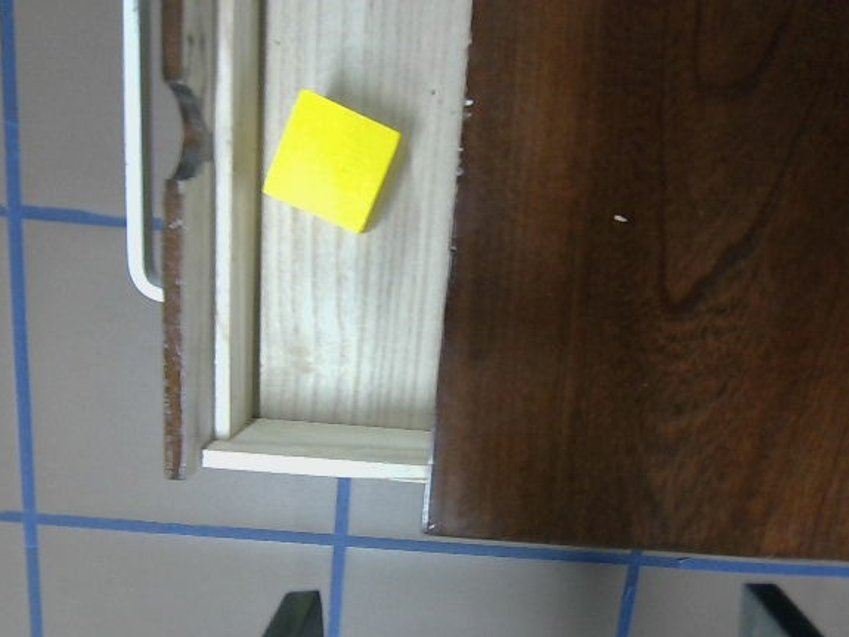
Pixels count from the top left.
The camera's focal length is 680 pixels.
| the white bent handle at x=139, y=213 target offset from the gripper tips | Left 17.7 cm, up 10.7 cm, forward 18.6 cm |
